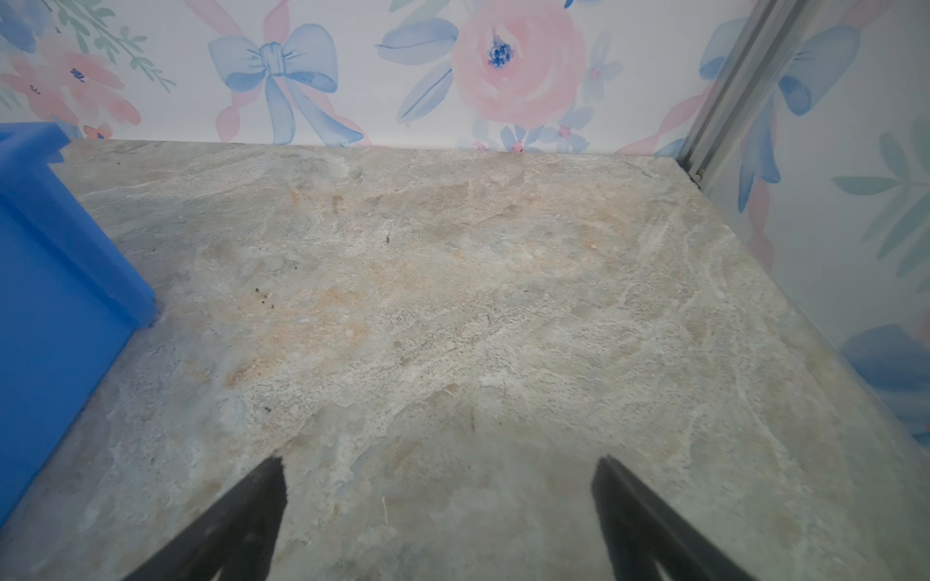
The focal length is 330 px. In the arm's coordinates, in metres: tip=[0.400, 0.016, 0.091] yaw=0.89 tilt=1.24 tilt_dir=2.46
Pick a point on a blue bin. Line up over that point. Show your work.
Blue bin: at (75, 299)
Going straight down, the gripper lands at: (440, 532)
Offset right in the picture ≈ -0.206 m
Offset up in the picture ≈ 0.096 m
Picture right, in the arm's axes = (cos(yaw), sin(yaw)) = (cos(0.89), sin(0.89)) = (0.629, 0.777)
Picture up, in the arm's axes = (-sin(yaw), cos(yaw)) = (-0.777, 0.629)
Move = offset right × picture right + offset up × picture up = -0.206 × (0.629, 0.777) + 0.096 × (-0.777, 0.629) = (-0.204, -0.100) m
Goal = tip + move = (0.400, 0.016) + (-0.204, -0.100) = (0.196, -0.084) m
Length of the move = √((-0.204)² + (-0.100)²) = 0.227 m
Lined up before the move (within 0.02 m)? 0.227 ≥ 0.02, so no
